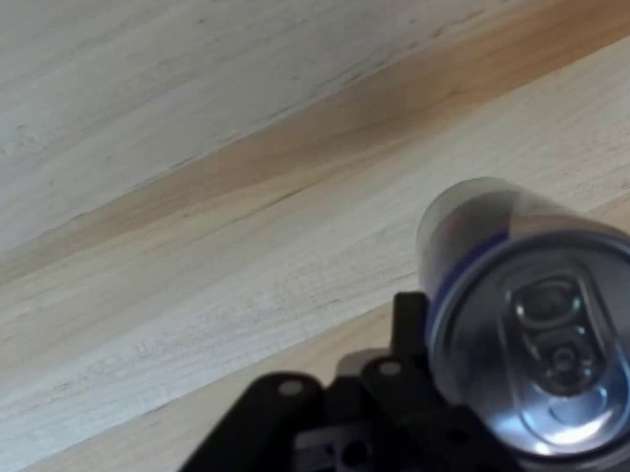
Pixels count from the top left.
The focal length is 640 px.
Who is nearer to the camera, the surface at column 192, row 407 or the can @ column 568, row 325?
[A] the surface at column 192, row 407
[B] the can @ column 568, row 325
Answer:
B
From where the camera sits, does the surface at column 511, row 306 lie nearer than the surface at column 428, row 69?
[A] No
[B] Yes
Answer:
B
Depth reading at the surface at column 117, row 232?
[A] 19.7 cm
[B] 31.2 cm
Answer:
B
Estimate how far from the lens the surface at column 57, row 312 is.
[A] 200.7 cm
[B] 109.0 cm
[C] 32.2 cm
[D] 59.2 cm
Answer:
C
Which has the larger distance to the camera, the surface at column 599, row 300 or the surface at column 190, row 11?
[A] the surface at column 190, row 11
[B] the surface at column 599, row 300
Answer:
A
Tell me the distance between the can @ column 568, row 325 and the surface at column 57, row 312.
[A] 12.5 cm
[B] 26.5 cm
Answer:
B
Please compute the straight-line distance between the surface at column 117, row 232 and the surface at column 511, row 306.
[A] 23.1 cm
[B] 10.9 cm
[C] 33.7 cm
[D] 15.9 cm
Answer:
A
